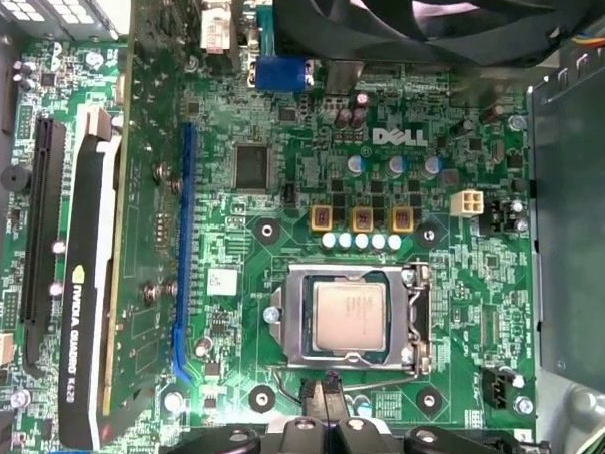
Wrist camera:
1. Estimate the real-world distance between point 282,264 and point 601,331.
13.3 centimeters
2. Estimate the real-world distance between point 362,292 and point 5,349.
15.7 centimeters
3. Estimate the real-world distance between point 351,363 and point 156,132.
12.4 centimeters
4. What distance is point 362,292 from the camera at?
17.5 centimeters
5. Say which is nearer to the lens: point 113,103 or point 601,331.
point 601,331
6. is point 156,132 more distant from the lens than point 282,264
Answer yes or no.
no
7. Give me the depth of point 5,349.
16.7 centimeters
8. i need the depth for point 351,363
17.5 centimeters
